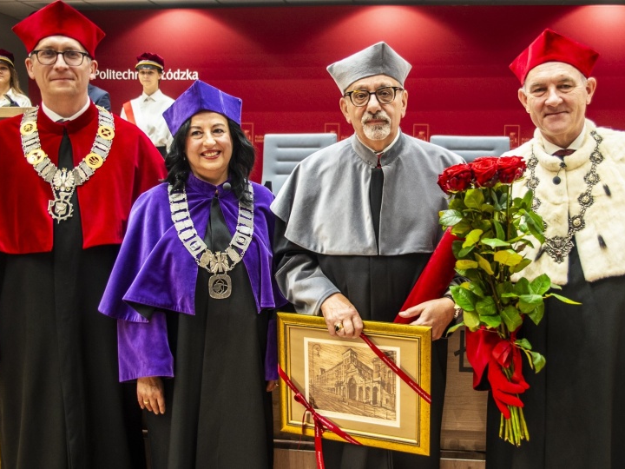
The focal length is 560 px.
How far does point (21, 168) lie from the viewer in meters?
1.77

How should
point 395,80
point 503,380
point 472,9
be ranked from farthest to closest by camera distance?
point 472,9 > point 395,80 > point 503,380

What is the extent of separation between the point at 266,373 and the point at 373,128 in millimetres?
773

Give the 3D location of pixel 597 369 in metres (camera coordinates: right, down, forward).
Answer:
(0.73, 0.35, 1.40)

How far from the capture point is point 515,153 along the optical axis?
1571 mm

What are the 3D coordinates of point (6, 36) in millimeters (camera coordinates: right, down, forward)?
(-4332, -2800, 8076)

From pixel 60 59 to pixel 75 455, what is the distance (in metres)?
1.22

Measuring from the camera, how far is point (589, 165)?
145 centimetres

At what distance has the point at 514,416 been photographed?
138 cm

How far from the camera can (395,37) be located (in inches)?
258

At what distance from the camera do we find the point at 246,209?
65.9 inches

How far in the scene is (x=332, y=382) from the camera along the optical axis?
59.5 inches

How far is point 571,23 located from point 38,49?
6208 millimetres

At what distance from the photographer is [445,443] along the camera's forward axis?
1.88 metres

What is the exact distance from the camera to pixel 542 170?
1476 mm

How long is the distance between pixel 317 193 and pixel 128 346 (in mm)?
690

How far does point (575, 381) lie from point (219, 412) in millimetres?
971

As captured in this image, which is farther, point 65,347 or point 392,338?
point 65,347

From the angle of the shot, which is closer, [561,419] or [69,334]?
[561,419]

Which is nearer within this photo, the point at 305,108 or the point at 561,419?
the point at 561,419

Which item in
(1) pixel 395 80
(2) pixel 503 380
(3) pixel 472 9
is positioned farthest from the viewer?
(3) pixel 472 9

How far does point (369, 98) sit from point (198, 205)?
582 millimetres

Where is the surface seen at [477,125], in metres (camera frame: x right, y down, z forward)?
(1.96, -1.29, 6.54)
